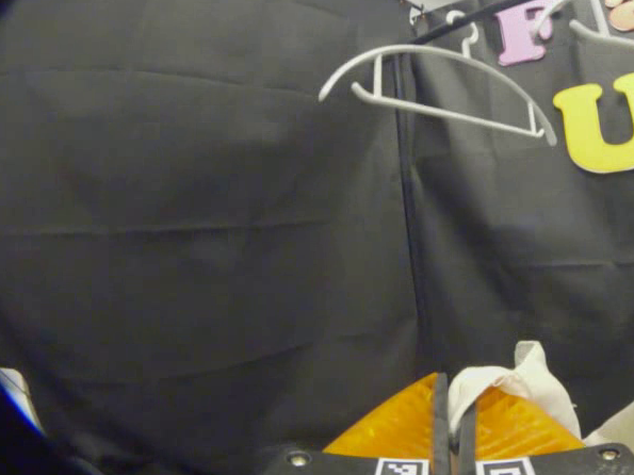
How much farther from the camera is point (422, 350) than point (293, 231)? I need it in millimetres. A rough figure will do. 178 mm
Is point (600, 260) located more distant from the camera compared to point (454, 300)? no
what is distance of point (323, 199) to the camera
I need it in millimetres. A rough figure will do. 967 mm
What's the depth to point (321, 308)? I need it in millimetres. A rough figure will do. 955 mm
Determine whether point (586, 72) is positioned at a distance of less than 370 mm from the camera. no
